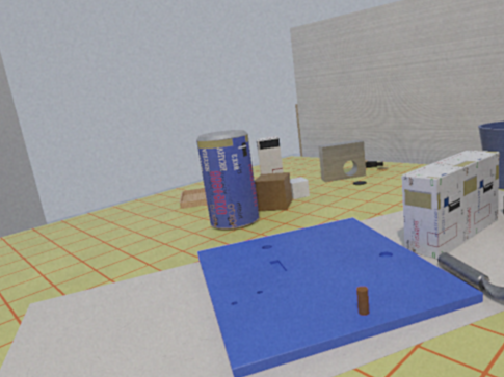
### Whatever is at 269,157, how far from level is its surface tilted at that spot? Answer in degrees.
90

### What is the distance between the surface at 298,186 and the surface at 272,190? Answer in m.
0.064

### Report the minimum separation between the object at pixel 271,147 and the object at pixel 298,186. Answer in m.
0.077

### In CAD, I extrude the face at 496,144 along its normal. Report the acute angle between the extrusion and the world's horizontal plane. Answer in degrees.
9

